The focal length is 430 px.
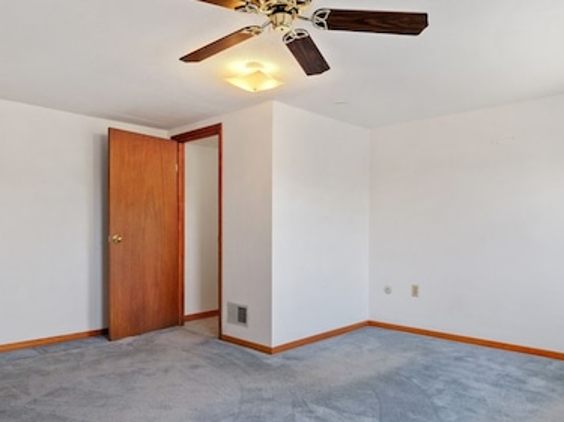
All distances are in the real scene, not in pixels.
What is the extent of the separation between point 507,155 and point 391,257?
4.90 ft

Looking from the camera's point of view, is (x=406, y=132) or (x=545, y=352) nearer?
(x=545, y=352)

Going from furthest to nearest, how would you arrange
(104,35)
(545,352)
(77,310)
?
(77,310), (545,352), (104,35)

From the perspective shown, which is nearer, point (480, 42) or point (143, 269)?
point (480, 42)

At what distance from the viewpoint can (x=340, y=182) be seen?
4427 mm

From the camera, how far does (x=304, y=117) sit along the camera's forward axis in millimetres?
4065

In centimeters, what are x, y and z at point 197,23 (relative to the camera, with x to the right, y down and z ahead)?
(-44, -98, 234)

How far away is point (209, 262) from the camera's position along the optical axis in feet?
17.6

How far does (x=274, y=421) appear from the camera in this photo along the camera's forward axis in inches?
91.7

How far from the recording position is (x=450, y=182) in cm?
416

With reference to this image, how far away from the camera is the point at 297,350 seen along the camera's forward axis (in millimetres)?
3712

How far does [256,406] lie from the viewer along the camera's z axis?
2.54 m

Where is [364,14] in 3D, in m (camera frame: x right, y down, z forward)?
(0.35, -0.82, 1.86)

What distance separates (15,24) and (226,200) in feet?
7.09

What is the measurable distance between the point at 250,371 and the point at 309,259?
4.08ft

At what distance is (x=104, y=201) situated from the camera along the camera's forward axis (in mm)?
4443

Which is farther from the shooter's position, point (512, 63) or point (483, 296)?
point (483, 296)

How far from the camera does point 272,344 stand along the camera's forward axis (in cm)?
364

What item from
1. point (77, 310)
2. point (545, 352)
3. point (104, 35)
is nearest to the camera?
point (104, 35)

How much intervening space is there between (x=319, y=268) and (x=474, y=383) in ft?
5.62

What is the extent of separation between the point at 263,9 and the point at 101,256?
10.9ft

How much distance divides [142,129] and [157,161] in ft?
1.50

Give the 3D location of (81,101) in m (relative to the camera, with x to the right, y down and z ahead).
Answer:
(-1.70, -0.93, 3.83)
